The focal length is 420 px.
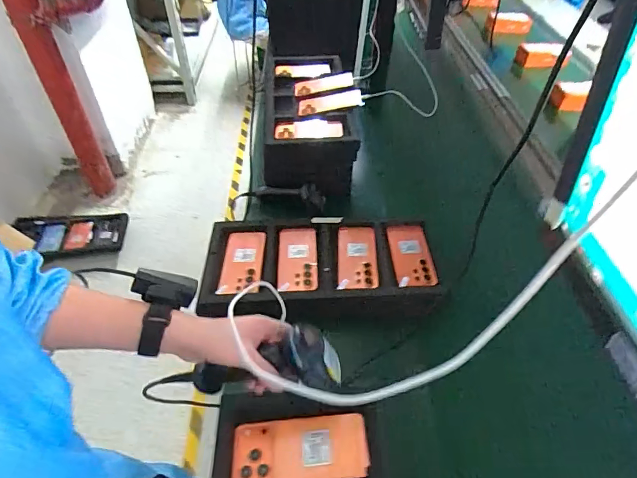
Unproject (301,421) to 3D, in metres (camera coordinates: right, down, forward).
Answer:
(-0.022, 0.235, 0.538)

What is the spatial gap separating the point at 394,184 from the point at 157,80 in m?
2.038

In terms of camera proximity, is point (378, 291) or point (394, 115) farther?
point (394, 115)

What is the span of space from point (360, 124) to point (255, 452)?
0.855 meters

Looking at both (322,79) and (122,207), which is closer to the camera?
(322,79)

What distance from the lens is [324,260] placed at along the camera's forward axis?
84.2cm

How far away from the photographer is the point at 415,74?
48.76 inches

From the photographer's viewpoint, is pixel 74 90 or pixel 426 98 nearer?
pixel 426 98

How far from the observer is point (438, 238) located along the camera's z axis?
51.35 inches

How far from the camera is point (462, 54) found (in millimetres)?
1787

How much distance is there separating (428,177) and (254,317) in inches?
34.00

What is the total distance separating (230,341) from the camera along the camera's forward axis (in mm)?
464

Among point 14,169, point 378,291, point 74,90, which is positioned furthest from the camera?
point 14,169

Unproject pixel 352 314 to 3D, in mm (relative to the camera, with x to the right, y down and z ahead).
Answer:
(63, 139, 764)

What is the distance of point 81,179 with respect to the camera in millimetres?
2038

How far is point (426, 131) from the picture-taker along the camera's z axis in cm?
113.3

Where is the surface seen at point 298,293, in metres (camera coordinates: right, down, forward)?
(-0.038, 0.102, 0.785)

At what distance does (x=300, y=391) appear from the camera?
0.940 ft

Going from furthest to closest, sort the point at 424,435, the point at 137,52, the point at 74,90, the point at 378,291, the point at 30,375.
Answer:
the point at 137,52, the point at 74,90, the point at 378,291, the point at 424,435, the point at 30,375

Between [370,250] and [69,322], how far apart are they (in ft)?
1.897

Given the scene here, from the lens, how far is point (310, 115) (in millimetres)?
1068

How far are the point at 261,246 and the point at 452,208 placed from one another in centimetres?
65.8

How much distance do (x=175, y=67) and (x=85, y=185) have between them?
3.292ft
